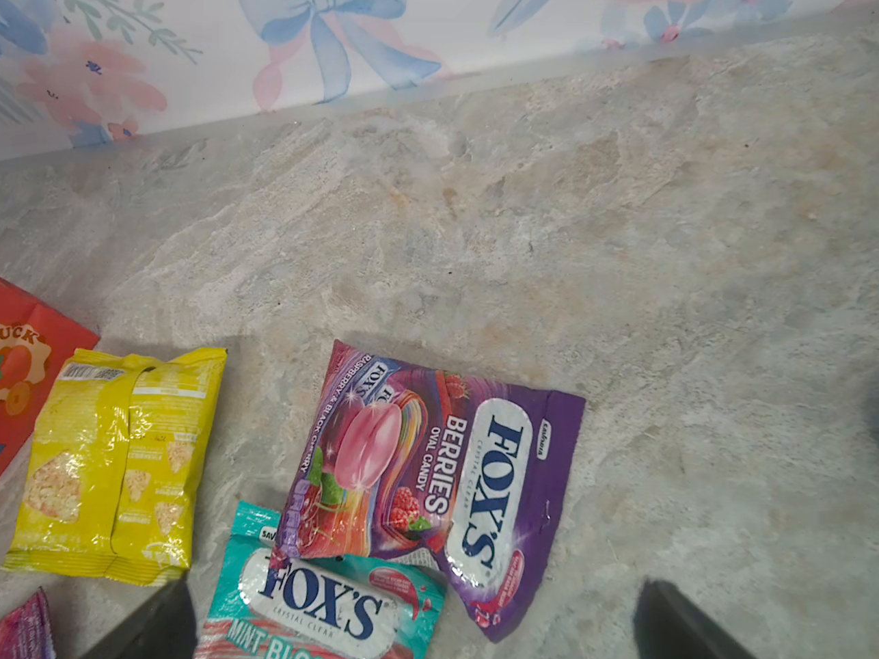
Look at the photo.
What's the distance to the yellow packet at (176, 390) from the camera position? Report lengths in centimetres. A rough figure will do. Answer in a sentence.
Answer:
Seen from the camera, the yellow packet at (176, 390) lies at a depth of 31 centimetres.
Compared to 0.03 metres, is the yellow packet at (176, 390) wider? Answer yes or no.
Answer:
yes
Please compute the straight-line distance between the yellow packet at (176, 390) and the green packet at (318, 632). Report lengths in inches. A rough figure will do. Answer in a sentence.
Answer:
A straight line from the yellow packet at (176, 390) to the green packet at (318, 632) would be 7 inches long.
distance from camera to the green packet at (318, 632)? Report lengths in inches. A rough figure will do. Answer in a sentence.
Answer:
From the viewpoint of this photo, the green packet at (318, 632) is 9 inches away.
